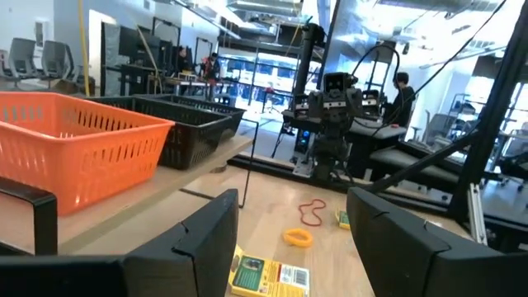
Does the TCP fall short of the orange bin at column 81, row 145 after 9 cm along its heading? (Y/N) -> N
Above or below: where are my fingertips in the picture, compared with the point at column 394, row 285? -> above
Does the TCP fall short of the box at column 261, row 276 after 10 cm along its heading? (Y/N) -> Y
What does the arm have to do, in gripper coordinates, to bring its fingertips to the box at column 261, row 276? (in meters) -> 0.017 left, 0.219 down, 0.176 forward
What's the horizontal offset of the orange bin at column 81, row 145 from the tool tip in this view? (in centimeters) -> 12.1 left
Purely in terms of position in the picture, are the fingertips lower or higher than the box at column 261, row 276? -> higher
